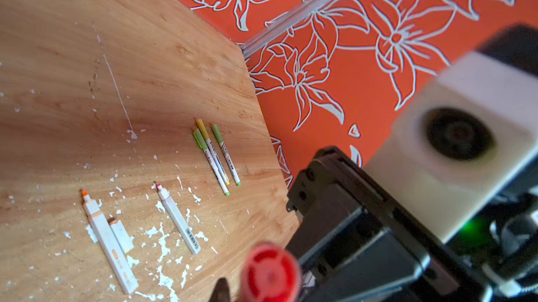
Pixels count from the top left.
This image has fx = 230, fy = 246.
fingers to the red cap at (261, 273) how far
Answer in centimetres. 3.1
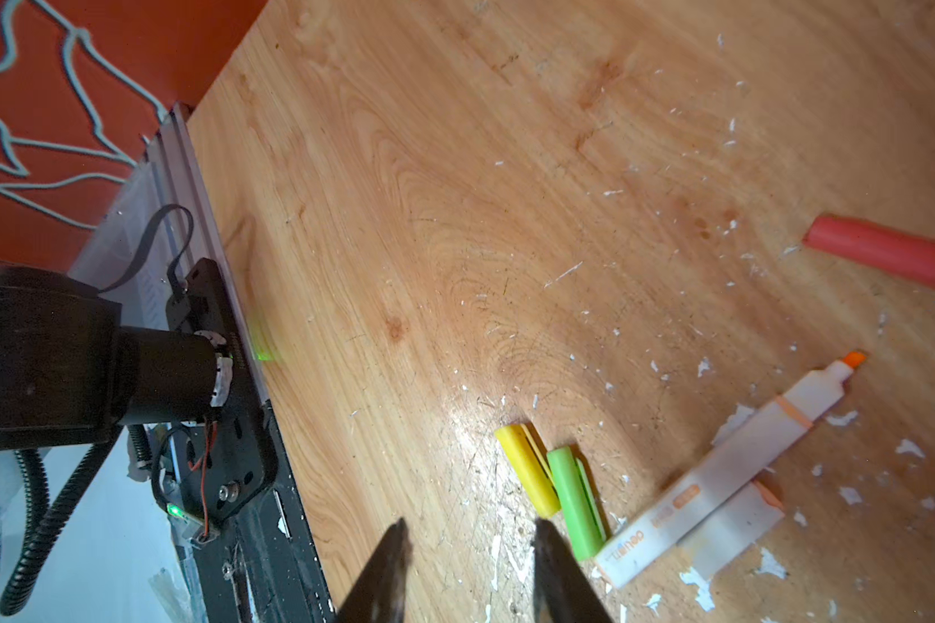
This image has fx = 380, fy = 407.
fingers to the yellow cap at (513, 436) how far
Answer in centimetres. 8.7
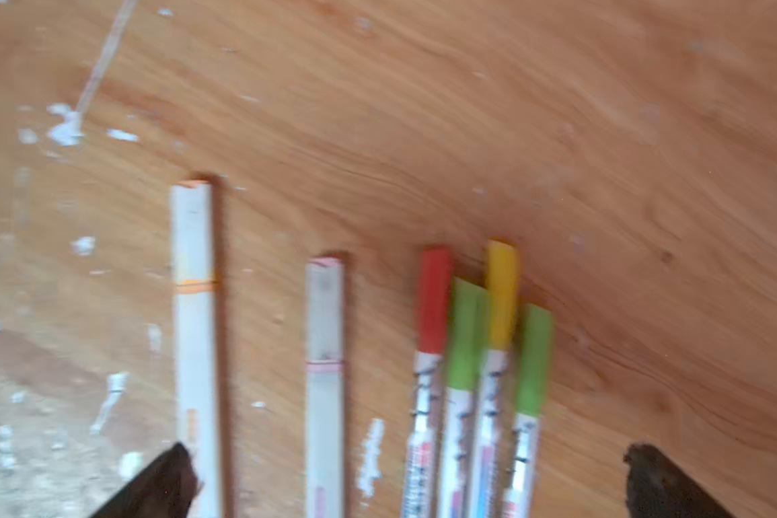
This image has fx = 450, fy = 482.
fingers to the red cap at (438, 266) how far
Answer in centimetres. 10.1
